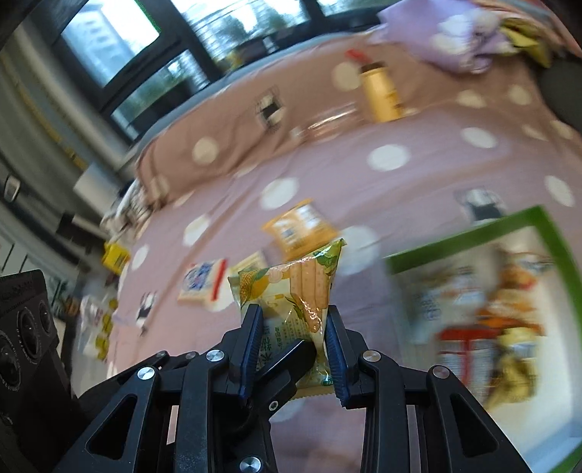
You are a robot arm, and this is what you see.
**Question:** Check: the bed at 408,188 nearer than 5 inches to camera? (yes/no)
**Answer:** No.

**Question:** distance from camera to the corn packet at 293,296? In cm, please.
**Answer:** Approximately 11.5 centimetres.

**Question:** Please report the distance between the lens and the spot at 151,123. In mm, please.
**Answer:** Roughly 1067 millimetres from the viewpoint.

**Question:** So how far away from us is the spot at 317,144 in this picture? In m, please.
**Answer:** Approximately 0.475 metres.

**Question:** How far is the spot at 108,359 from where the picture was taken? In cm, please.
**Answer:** Roughly 35.7 centimetres from the viewpoint.

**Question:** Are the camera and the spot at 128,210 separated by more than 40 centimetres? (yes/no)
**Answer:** Yes.

